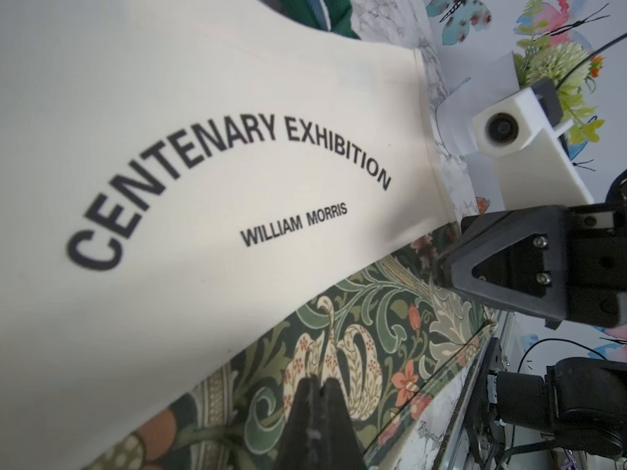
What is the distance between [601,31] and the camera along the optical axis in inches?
17.28

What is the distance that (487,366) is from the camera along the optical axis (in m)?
0.389

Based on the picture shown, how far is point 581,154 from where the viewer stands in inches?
18.97

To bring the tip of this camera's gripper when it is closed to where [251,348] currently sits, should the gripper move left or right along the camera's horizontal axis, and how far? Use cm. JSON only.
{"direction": "left", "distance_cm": 2.5}

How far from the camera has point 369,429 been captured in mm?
139

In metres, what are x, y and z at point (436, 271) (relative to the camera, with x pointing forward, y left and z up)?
(0.139, -0.065, -0.018)

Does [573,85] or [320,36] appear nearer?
[320,36]

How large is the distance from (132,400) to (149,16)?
0.376 feet

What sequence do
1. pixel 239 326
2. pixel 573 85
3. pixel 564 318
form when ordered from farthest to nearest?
pixel 573 85
pixel 564 318
pixel 239 326

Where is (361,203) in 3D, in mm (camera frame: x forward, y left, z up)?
(156, -28, 17)

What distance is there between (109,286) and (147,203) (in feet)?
0.081

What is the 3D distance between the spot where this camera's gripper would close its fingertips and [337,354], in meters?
0.038

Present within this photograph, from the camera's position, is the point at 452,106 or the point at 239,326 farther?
the point at 452,106

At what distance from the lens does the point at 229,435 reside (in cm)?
9.3

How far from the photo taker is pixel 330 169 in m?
0.140

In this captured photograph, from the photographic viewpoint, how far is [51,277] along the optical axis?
0.065m

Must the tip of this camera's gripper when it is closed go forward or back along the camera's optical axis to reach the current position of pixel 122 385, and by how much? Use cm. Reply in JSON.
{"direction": "back", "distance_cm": 1.9}

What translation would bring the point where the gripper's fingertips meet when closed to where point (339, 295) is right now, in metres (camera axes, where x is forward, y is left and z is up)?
(0.043, -0.014, 0.022)

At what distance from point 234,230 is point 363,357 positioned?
0.317ft

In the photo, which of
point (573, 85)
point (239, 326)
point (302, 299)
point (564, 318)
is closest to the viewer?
point (239, 326)

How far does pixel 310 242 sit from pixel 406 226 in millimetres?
93

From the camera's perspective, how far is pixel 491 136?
0.574 feet

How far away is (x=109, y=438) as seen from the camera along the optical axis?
0.073m

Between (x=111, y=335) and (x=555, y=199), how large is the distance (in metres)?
0.241

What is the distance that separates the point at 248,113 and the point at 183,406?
10.4 cm

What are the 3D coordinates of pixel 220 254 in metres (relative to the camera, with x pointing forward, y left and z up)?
(0.096, 0.034, -0.007)
